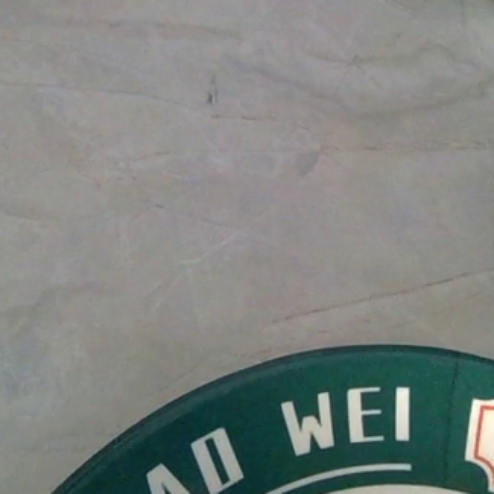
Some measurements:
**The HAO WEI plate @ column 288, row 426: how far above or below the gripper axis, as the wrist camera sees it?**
2.6 centimeters down

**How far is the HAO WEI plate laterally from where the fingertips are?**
0.7 centimeters to the right

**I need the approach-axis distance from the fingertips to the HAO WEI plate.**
1.9 centimeters

